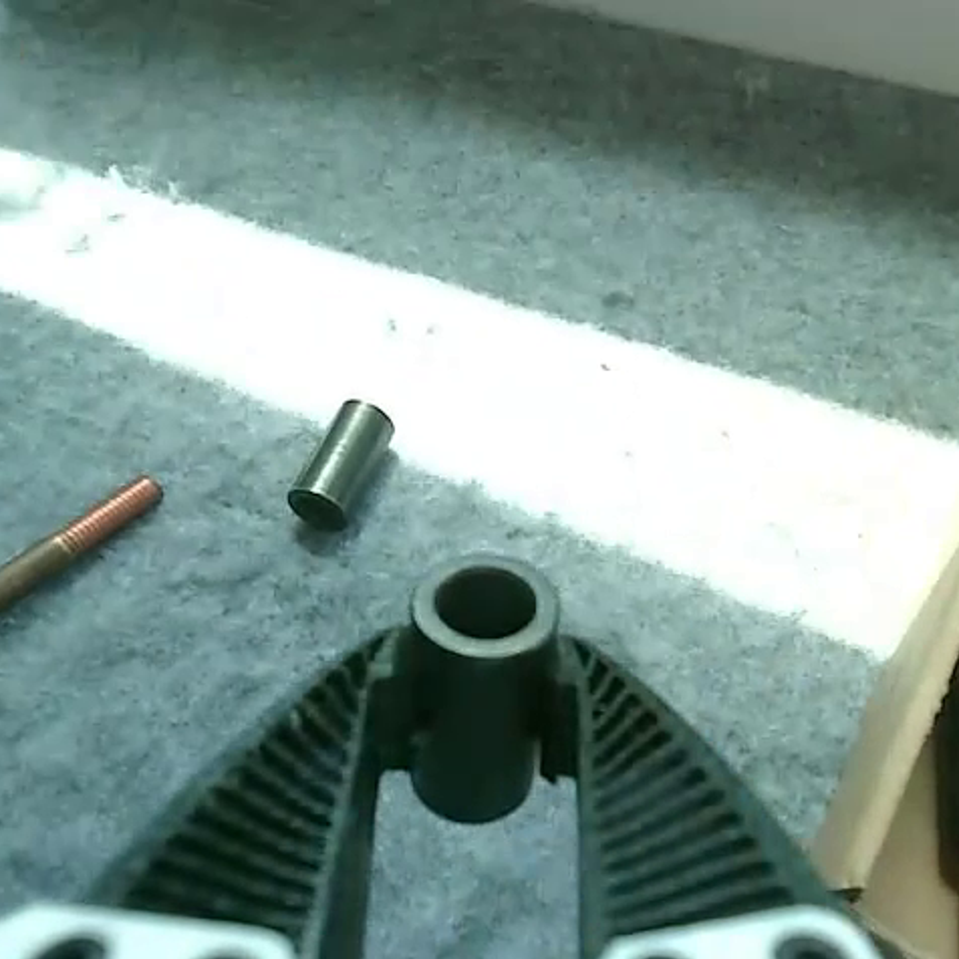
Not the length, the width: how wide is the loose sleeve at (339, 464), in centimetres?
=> 1.6 cm
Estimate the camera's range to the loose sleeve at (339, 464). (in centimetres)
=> 24.6 cm
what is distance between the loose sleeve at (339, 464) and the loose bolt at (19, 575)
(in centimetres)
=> 8.4 cm
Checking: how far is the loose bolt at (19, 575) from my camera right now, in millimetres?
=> 232 mm
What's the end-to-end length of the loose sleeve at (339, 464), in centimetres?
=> 3.7 cm
